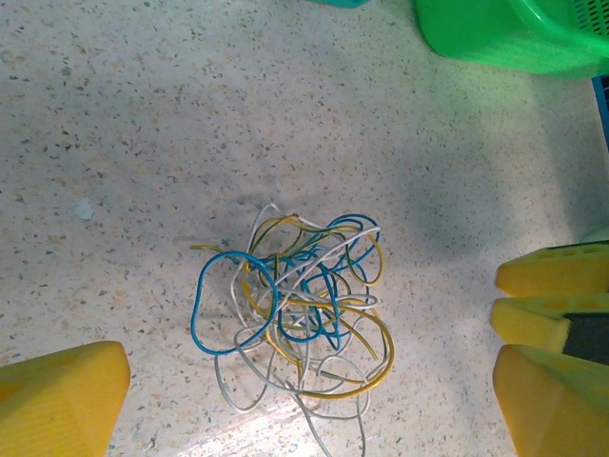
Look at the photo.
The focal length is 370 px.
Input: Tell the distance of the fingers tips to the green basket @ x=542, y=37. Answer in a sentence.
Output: The green basket @ x=542, y=37 lies roughly 11.5 inches from the fingertips.
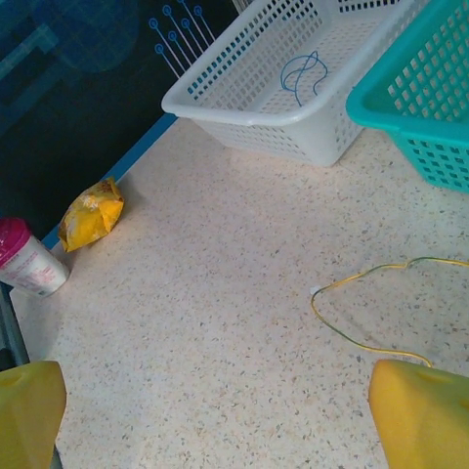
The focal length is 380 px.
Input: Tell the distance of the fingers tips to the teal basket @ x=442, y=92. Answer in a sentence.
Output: The teal basket @ x=442, y=92 lies roughly 13.7 inches from the fingertips.
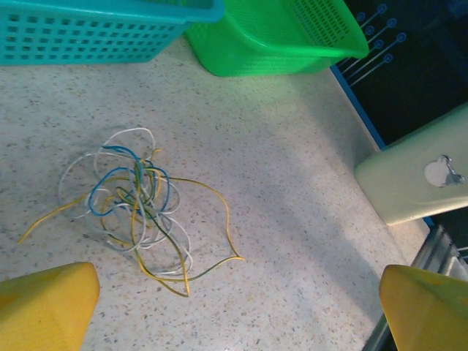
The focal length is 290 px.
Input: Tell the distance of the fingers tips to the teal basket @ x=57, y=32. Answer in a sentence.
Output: The teal basket @ x=57, y=32 lies roughly 9.3 inches from the fingertips.
